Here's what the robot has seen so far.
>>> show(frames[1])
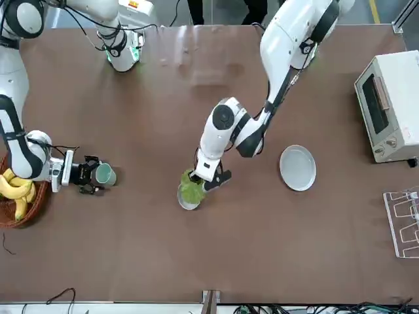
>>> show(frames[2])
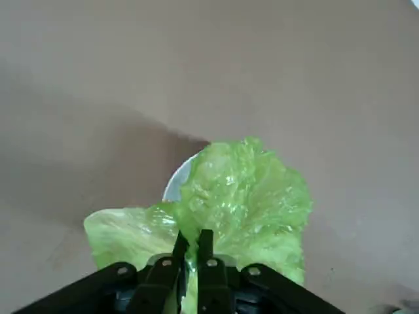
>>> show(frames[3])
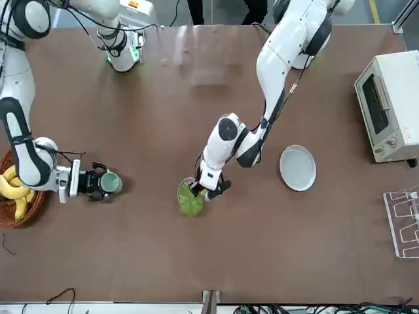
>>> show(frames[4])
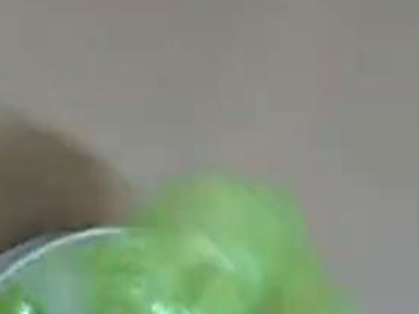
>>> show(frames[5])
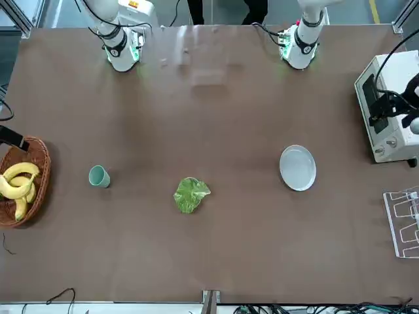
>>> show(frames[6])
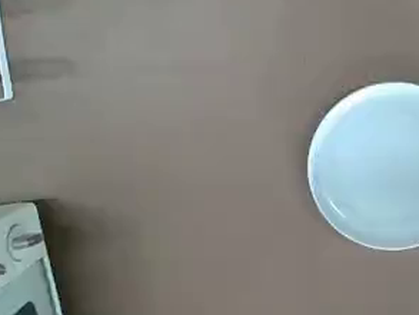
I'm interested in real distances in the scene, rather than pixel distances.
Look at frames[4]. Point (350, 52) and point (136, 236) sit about 0.183m from each other.
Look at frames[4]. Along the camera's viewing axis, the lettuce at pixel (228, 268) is 0.166m out.
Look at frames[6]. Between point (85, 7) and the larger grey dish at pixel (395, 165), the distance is 0.381m.
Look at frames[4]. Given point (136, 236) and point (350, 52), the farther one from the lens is point (350, 52).
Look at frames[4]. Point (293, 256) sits 0.186m from the camera.
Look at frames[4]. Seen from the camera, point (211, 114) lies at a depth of 0.261m.
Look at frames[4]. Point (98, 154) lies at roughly 0.231m from the camera.
